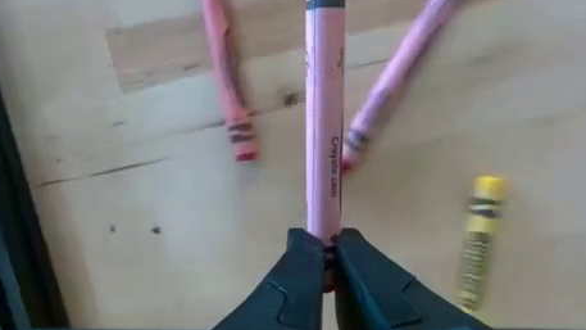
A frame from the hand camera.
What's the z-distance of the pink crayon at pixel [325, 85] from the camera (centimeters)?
Looks like 9.3cm.
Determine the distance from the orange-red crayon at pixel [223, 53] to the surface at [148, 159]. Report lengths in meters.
0.052m or so.
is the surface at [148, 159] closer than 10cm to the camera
Nope
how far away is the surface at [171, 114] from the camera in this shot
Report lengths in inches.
The depth is 6.4in.
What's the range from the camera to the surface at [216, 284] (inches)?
Around 6.6in.
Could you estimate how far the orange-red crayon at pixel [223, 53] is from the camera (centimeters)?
The camera is 15.6cm from the orange-red crayon at pixel [223, 53].
